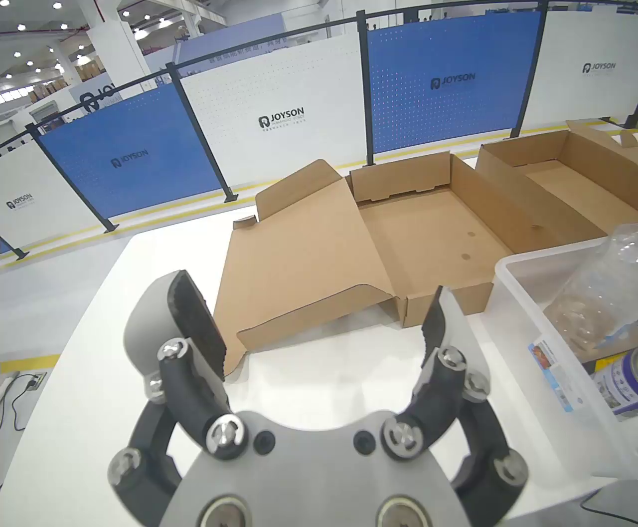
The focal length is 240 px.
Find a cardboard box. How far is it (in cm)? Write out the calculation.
Location: (331, 247)
Edge pixels: (221, 279), (555, 197)
Apparent size = sqrt((555 - 221)^2 + (279 - 197)^2) = 344 px
True size: about 55.5 cm
Distance = focal length * true size / apparent size = 240 * 55.5 / 344 = 38.7 cm
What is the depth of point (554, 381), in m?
0.18
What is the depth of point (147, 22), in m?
2.10
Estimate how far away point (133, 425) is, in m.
0.29
